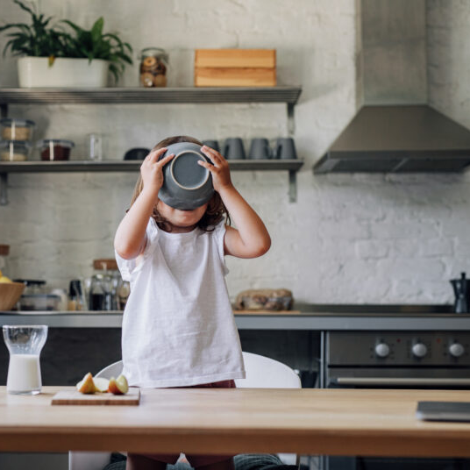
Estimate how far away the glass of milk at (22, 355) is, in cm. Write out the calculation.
Endpoints: (25, 325), (25, 394)
Real size: about 11.7 cm
Apparent size = 394 - 325 = 69 px
Focal length: about 690 px
Depth = focal length * real size / apparent size = 690 * 11.7 / 69 = 117.0 cm
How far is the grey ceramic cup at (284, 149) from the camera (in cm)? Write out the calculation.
Endpoints: (286, 137), (286, 159)
Real size: about 9.9 cm
Apparent size = 159 - 137 = 22 px
Depth = focal length * real size / apparent size = 690 * 9.9 / 22 = 310.5 cm
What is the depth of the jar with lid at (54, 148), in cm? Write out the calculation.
Endpoints: (39, 147), (73, 147)
Real size: about 15.3 cm
Apparent size = 73 - 39 = 34 px
Depth = focal length * real size / apparent size = 690 * 15.3 / 34 = 310.5 cm
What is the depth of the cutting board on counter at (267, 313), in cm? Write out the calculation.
Endpoints: (234, 312), (301, 313)
Real size: about 26.0 cm
Apparent size = sqrt((301 - 234)^2 + (313 - 312)^2) = 67 px
Depth = focal length * real size / apparent size = 690 * 26.0 / 67 = 267.8 cm
